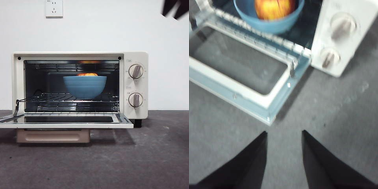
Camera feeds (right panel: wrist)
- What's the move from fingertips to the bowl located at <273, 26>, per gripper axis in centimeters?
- left 1.8 centimeters, up 7.0 centimeters, forward 21.2 centimeters
